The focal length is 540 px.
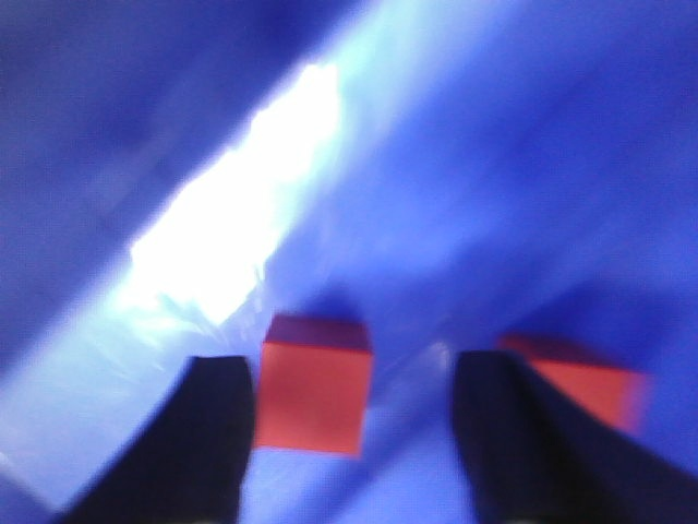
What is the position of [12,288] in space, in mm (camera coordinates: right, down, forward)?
(-122, 17, 197)

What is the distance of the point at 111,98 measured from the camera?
0.185 meters

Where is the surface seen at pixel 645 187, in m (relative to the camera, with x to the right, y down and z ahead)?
(0.124, -0.023, 0.228)

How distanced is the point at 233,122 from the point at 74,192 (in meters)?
0.062

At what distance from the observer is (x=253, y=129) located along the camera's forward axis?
0.205 meters

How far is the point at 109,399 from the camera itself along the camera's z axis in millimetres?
204

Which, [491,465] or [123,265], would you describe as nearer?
[491,465]

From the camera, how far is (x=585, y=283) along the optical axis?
0.226m

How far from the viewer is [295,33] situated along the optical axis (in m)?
0.202

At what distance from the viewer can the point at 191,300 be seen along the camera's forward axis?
0.679 ft

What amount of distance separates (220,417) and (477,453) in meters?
0.043

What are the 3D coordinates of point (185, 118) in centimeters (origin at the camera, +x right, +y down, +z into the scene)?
(-6.1, -4.6, 20.2)

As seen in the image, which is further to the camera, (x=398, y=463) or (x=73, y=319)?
(x=398, y=463)

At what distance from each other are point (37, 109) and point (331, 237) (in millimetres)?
108

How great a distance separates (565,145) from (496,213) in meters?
0.040

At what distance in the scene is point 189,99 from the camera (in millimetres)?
201

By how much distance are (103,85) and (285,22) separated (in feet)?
0.226

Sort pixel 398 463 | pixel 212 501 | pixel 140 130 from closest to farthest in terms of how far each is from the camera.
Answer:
pixel 212 501
pixel 140 130
pixel 398 463

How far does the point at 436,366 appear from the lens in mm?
223

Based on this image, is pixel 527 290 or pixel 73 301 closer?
pixel 73 301

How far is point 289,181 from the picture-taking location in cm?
21.0

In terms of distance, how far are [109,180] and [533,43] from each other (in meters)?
0.175

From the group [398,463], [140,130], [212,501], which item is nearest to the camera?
[212,501]
